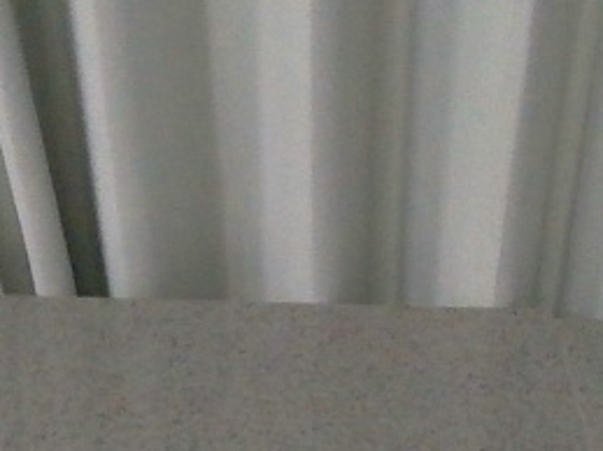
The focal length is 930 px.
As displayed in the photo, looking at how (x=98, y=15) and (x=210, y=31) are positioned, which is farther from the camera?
(x=210, y=31)

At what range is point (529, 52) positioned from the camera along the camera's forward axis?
0.59 m

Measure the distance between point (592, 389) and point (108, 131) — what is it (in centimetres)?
35.8

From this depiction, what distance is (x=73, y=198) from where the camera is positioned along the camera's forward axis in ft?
2.28

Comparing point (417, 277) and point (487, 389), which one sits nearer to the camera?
point (487, 389)

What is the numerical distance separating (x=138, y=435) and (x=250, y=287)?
7.81 inches

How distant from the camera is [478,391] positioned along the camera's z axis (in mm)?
580

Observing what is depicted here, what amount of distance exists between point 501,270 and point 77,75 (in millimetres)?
326

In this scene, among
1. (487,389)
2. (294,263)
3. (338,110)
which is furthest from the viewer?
(294,263)

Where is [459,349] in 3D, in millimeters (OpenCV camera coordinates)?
(107, 85, 622)

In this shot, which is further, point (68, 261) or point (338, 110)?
point (68, 261)

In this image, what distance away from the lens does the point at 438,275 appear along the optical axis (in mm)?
691

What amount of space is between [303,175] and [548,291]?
8.69 inches

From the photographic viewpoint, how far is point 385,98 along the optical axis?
0.65 metres

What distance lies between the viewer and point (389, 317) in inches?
26.02

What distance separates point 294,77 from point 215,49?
0.07m

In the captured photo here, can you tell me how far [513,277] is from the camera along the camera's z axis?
2.228 feet

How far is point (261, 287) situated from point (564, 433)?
0.26 m

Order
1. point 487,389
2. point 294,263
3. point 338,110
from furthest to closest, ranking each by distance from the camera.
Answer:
point 294,263
point 338,110
point 487,389

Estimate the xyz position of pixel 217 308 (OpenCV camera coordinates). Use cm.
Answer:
(-6.1, 6.1, 67.6)

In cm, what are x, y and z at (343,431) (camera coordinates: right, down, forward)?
(2.5, 12.3, 54.5)

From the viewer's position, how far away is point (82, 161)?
68.0 cm

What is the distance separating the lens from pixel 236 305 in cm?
68.0
